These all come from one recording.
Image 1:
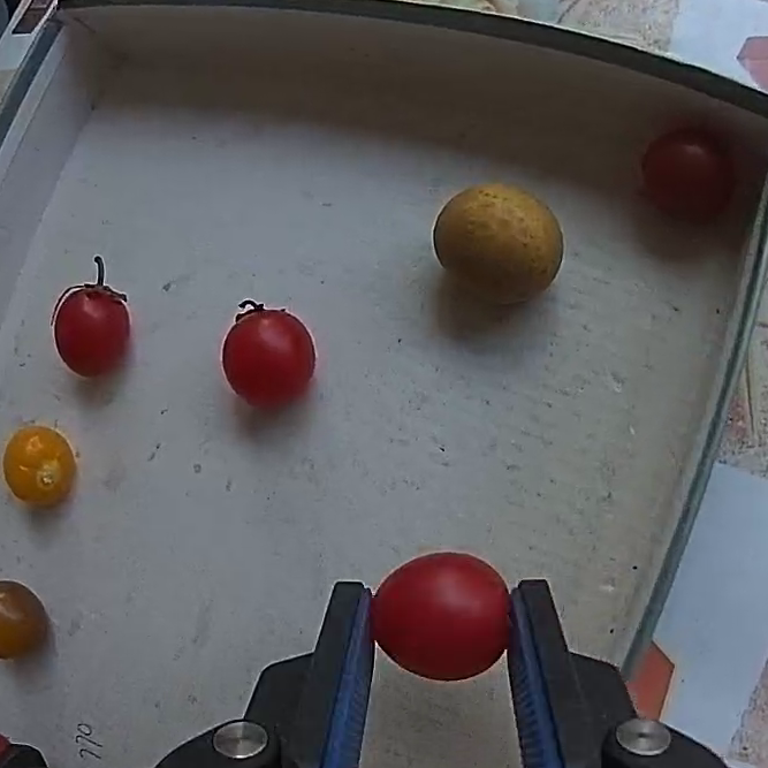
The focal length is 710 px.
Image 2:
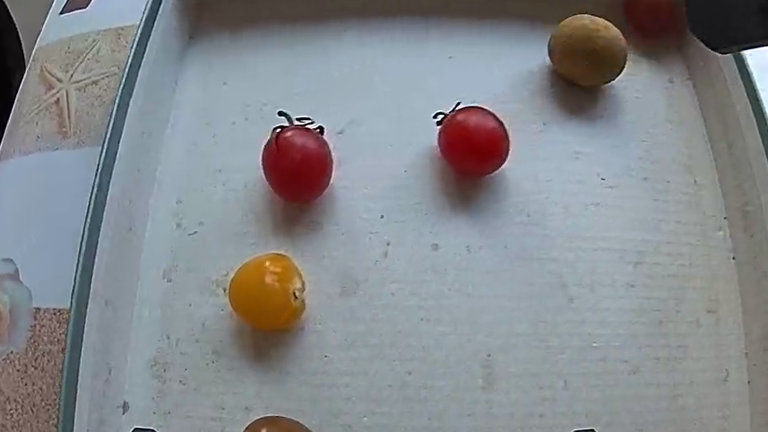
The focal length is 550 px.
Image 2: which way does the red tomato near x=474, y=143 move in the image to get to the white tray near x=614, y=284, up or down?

down

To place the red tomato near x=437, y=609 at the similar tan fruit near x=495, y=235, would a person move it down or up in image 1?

up

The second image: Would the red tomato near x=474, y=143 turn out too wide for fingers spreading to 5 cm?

no

